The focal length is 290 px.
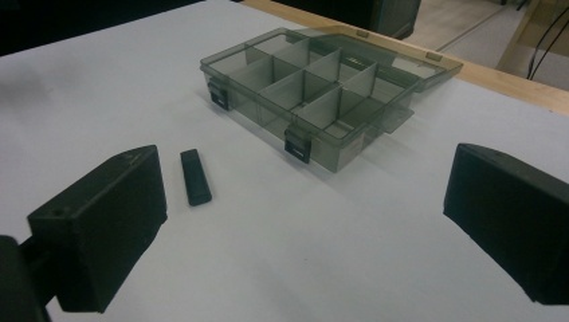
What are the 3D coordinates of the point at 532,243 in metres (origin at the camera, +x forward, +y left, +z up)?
(0.065, -0.055, -0.019)

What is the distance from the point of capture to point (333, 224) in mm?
217

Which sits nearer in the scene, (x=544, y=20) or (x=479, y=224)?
(x=479, y=224)

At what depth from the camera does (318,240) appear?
0.208 m

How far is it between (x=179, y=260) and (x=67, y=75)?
0.345 meters

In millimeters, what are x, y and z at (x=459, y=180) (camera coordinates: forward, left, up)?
(84, -51, -6)

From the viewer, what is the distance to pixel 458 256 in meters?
0.194

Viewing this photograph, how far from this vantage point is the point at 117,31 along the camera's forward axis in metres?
0.502

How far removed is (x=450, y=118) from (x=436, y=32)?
220.0cm

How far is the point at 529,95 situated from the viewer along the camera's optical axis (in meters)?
0.361

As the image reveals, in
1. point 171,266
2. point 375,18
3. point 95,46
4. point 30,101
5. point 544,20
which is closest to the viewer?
point 171,266

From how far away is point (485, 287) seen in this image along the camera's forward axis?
180mm

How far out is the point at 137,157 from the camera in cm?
8.1

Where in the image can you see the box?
(316, 101)

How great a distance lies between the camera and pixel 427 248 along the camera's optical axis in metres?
0.200

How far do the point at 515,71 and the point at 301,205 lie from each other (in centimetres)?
153.9

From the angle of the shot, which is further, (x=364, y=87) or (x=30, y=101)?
(x=30, y=101)

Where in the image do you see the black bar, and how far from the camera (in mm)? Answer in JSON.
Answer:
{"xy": [195, 176], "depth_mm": 244}

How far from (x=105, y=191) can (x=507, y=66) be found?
1.669m
